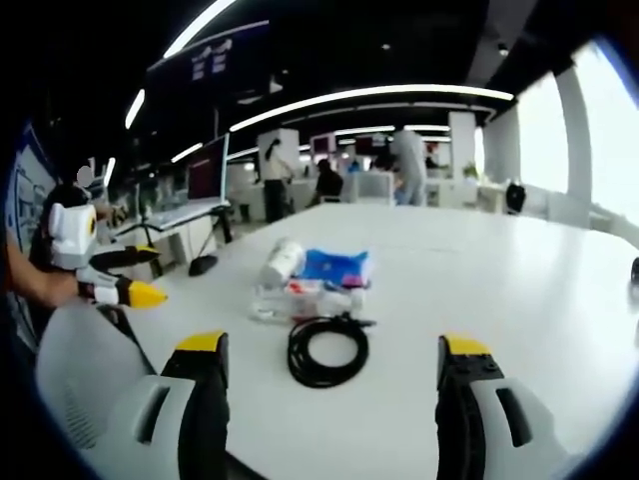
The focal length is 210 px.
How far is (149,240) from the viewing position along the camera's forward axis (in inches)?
44.77

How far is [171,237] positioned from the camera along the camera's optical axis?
1.66m

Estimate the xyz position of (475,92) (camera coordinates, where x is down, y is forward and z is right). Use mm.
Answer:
(-2837, 2482, 2757)

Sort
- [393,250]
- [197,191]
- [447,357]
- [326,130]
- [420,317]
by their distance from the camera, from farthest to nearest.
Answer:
[326,130], [197,191], [393,250], [420,317], [447,357]

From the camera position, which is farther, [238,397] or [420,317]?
[420,317]

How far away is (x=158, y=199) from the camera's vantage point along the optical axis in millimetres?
3934

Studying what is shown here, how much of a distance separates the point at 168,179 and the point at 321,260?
18.863ft

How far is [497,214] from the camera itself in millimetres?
835

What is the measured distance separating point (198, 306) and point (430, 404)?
1.360ft

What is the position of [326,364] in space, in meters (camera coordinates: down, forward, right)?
(0.148, 0.228, -0.003)

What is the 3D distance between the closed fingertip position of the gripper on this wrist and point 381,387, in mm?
128

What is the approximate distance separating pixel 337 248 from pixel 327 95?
4189 mm

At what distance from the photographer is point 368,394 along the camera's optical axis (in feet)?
0.59

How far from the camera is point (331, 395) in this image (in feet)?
0.61

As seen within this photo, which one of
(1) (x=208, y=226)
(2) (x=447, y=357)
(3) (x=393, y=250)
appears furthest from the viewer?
(1) (x=208, y=226)

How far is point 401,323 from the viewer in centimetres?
28.4

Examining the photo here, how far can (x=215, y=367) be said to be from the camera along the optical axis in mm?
70

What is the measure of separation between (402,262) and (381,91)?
4.21 m

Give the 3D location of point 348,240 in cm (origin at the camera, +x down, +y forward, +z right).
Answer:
(-0.8, 63.6, 5.9)

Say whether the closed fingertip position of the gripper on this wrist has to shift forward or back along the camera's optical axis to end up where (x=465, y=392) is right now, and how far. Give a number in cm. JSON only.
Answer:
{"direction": "back", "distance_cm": 7.8}

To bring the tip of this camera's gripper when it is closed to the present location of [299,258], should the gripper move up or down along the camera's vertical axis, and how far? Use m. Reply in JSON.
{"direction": "up", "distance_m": 0.025}

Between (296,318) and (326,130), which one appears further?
(326,130)

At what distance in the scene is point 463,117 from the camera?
3959 mm

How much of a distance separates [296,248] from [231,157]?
5816 millimetres

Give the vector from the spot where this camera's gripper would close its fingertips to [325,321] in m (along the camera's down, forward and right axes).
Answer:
(0.057, 0.161, -0.016)

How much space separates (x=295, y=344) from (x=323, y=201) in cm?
281.7

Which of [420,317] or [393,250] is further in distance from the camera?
[393,250]
